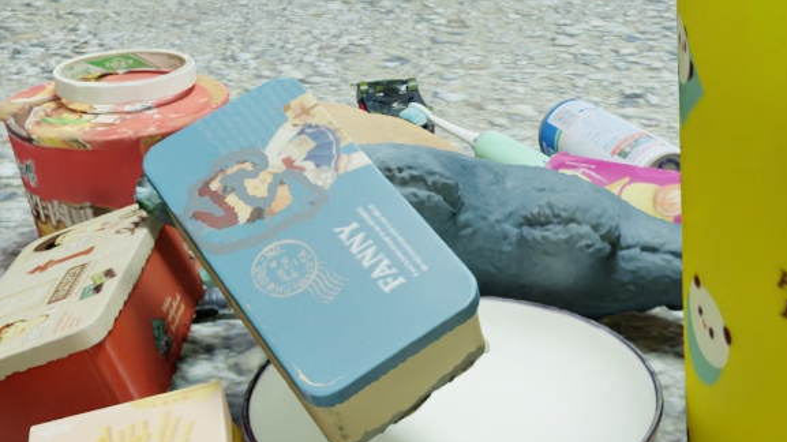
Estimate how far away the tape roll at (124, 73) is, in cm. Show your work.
Edge pixels: (53, 80), (196, 74)
Physical span ~ 8.9 cm
Span in pixels = sqrt((196 - 53)**2 + (80 - 74)**2) = 143 px
Focal length ~ 1250 px
Depth = focal length * physical span / span in pixels = 1250 * 8.9 / 143 = 77.8 cm
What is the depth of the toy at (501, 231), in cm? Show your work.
Edge pixels: (372, 161), (682, 231)
Physical span ~ 17.4 cm
Span in pixels = sqrt((682 - 372)**2 + (231 - 161)**2) = 318 px
Depth = focal length * physical span / span in pixels = 1250 * 17.4 / 318 = 68.4 cm
